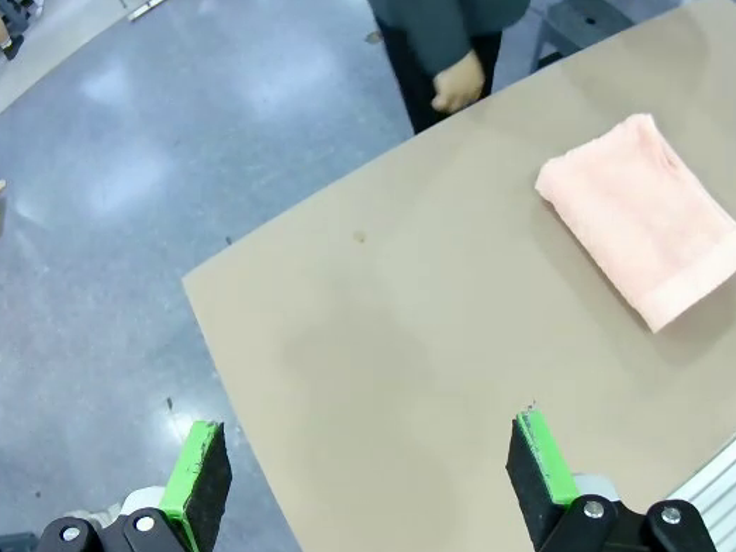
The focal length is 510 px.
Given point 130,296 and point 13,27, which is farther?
point 13,27

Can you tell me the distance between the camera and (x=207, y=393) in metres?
1.579

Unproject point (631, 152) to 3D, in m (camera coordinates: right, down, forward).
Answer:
(0.347, -0.164, 0.601)

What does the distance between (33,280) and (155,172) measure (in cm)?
74.5

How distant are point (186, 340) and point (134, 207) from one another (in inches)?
26.58

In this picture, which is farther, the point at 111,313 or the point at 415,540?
the point at 111,313

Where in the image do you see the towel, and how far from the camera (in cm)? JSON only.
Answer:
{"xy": [645, 217], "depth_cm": 55.7}

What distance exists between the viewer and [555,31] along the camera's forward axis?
1406 mm

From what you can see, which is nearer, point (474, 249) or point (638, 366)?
point (638, 366)

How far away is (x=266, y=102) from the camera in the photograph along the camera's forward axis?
2.039 metres

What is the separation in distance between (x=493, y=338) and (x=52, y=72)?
10.563ft

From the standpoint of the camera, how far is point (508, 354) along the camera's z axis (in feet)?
1.942

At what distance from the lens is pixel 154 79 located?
7.500ft

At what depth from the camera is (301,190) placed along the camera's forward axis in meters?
1.818

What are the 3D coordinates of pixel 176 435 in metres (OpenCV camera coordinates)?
(-0.628, 0.521, 1.538)

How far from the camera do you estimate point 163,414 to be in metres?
1.576

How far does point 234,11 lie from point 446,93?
2149 millimetres

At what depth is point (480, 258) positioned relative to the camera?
0.649 metres
